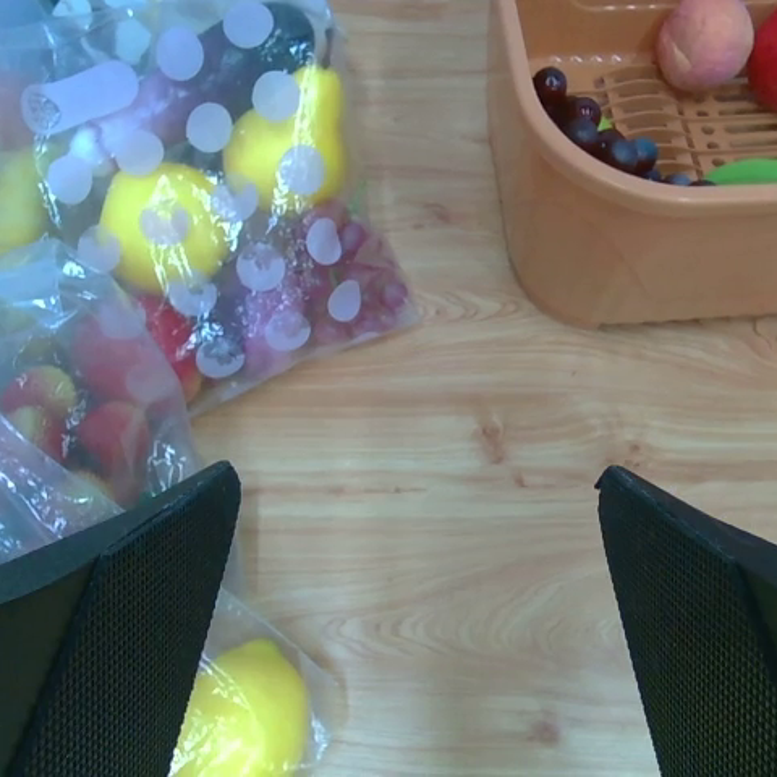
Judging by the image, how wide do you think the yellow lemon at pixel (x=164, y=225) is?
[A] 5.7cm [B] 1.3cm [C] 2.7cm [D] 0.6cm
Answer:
[A] 5.7cm
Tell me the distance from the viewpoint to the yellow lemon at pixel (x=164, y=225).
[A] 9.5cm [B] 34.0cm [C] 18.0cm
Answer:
[B] 34.0cm
